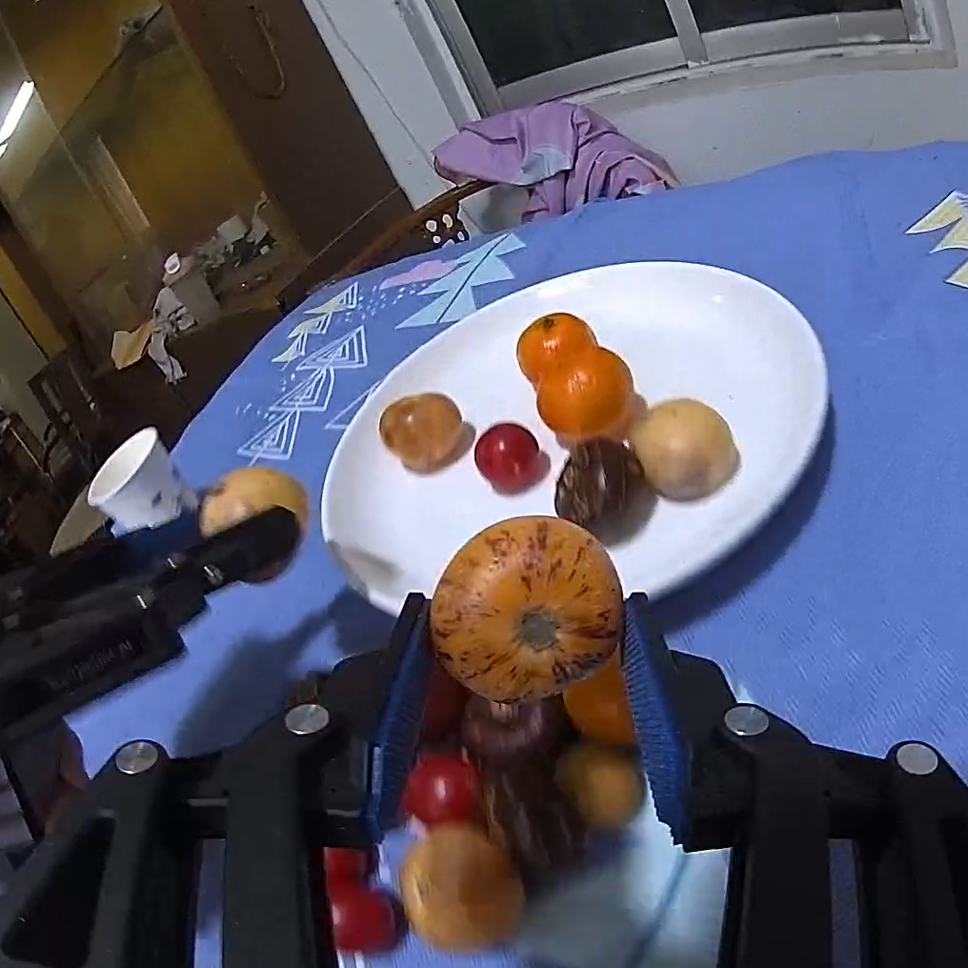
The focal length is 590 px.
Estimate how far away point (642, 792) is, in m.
0.164
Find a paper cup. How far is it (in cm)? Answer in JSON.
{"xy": [136, 488], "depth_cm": 33.6}
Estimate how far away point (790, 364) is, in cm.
25.0
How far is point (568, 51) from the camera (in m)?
1.181
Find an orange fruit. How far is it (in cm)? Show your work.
Position in the image: (554, 337)
Edges: (519, 363), (582, 321)
Apparent size = √((582 - 519)² + (363 - 321)²) = 76 px
Actual size ≈ 4.1 cm
Depth = focal length · actual size / apparent size = 590 · 4.1 / 76 = 31.8 cm
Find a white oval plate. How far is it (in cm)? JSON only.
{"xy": [693, 329], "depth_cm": 31.7}
